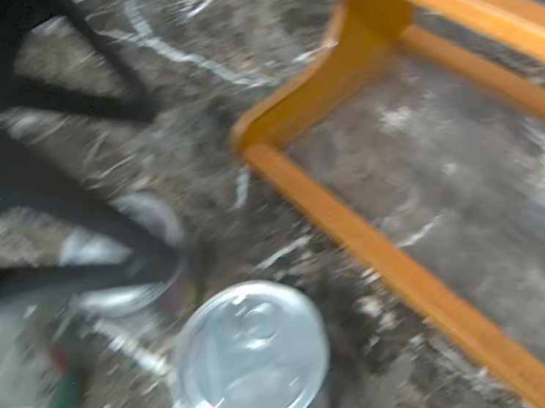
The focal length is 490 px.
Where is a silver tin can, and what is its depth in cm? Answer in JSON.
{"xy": [251, 344], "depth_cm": 24.2}
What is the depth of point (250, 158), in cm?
36.0
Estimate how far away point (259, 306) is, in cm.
25.1
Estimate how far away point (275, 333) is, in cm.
24.3
